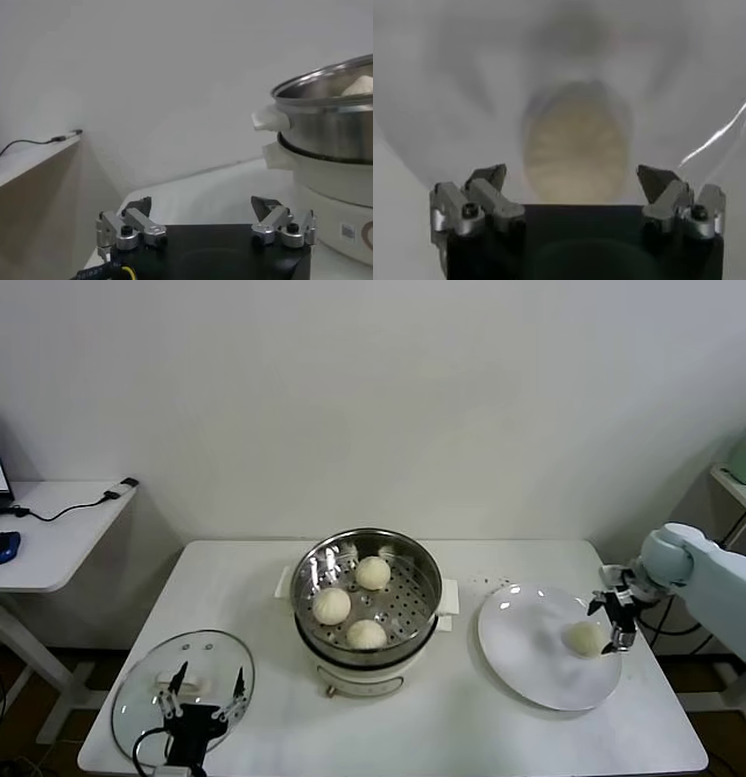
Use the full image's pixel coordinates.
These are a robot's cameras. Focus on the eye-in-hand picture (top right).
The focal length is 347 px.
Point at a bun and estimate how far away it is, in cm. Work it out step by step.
Pixel: (576, 147)
Opposite edges: (524, 144), (628, 144)
Size in the image = 628 − 524 = 104 px
True size ≈ 8.6 cm
Depth = focal length × true size ÷ size in the image = 347 × 8.6 ÷ 104 = 28.7 cm
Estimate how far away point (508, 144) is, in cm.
27.7
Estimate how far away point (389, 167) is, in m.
0.269
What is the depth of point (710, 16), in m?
0.292
